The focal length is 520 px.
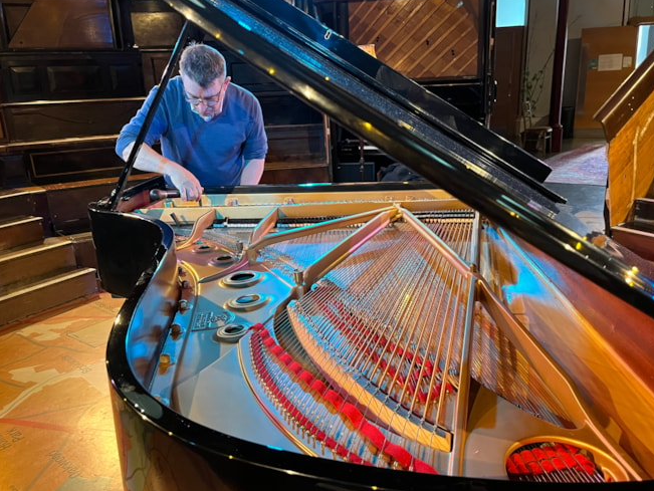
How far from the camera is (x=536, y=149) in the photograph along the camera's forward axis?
10.0 m

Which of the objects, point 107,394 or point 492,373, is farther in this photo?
point 107,394

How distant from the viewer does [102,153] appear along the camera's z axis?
523 cm

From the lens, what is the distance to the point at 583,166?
8562 millimetres

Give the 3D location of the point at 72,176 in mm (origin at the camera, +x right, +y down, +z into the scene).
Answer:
(-2448, -668, 5082)

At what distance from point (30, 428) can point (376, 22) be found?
5384 mm

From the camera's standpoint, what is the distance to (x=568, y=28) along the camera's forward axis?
11.5 metres

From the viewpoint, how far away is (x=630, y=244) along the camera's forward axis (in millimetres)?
4035

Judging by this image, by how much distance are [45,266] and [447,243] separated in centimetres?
333

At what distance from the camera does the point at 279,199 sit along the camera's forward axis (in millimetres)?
2789

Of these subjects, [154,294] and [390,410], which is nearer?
[390,410]

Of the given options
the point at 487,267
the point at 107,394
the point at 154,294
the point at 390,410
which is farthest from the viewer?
the point at 107,394

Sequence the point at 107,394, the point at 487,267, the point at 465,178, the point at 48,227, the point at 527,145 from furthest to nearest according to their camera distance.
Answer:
1. the point at 527,145
2. the point at 48,227
3. the point at 107,394
4. the point at 487,267
5. the point at 465,178

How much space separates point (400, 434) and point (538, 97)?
11.9m

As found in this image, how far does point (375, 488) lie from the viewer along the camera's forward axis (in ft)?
2.40

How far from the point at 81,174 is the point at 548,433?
5.10 meters

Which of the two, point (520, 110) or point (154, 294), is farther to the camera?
point (520, 110)

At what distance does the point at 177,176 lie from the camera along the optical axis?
2751mm

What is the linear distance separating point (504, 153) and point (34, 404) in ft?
8.56

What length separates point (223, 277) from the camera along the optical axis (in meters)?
1.97

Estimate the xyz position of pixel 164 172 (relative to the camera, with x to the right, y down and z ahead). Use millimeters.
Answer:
(-872, -393, 2817)

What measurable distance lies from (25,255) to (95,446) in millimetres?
2170

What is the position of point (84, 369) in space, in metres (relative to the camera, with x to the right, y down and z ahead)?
(-1.41, 0.72, 3.07)
